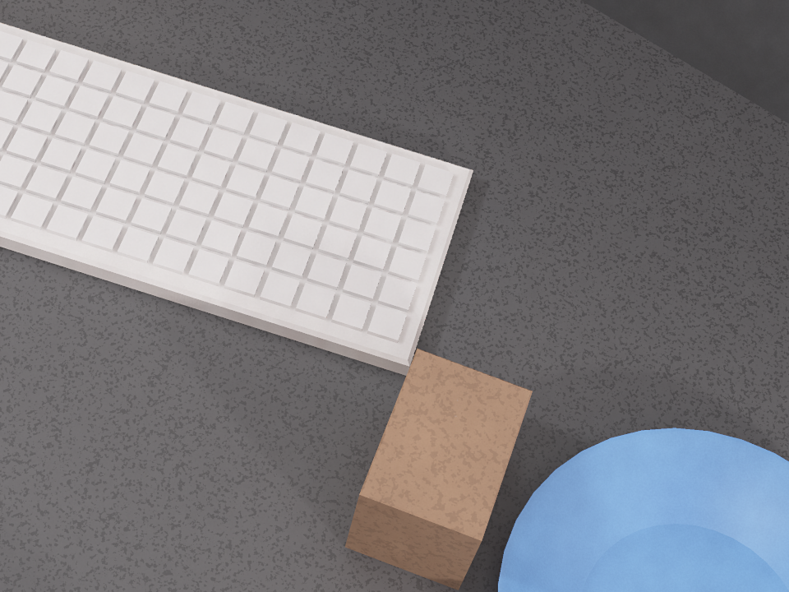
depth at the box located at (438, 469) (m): 0.674
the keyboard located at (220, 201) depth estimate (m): 0.788
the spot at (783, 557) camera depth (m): 0.735
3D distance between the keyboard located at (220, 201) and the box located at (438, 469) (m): 0.204
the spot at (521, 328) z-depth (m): 0.792
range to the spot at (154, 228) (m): 0.774
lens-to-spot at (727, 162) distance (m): 0.869
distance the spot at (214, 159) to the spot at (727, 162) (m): 0.295
